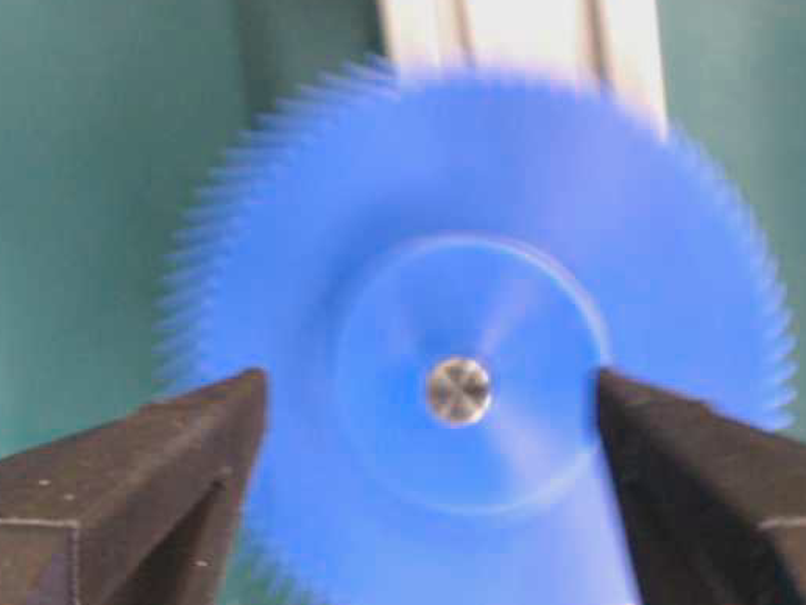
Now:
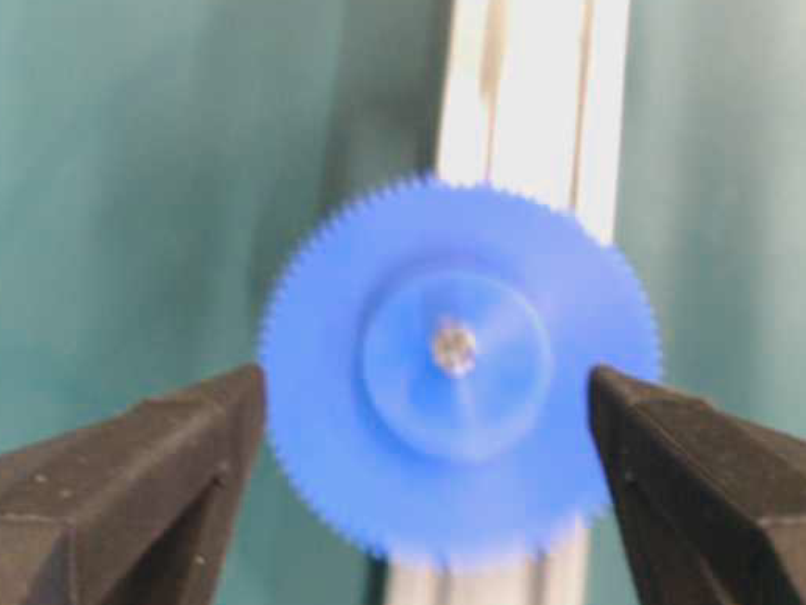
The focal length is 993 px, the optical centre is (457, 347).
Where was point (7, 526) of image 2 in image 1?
on the gripper
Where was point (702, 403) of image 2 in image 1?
on the gripper
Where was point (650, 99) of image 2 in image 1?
out of view
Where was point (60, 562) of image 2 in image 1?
on the gripper
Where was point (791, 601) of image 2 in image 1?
on the gripper
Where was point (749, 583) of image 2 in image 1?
on the gripper
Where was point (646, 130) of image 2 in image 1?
out of view
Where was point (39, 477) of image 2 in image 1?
on the gripper
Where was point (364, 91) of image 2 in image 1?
out of view
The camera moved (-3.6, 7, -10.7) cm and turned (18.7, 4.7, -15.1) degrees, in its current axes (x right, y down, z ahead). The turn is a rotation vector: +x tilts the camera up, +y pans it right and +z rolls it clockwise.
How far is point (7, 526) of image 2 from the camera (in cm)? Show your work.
Same point in image 1: it moves with the camera, so can't triangulate
Depth by eye ≈ 9.7 cm
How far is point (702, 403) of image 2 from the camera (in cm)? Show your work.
Same point in image 1: it moves with the camera, so can't triangulate
Depth by eye ≈ 13.6 cm
